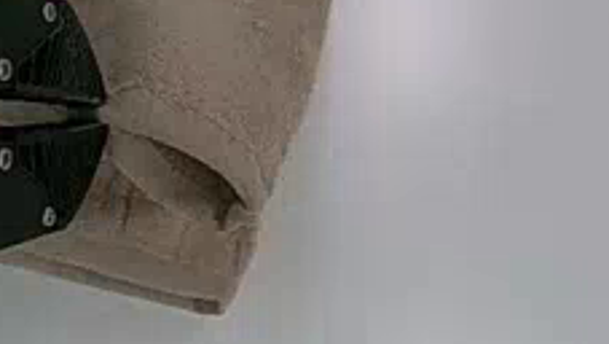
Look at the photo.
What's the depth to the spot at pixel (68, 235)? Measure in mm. 272 mm.
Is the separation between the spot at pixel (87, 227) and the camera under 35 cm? Yes.
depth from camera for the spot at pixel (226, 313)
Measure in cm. 30.8 cm.
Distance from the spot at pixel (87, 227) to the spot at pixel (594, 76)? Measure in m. 0.453 m.
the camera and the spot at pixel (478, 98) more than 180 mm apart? Yes.
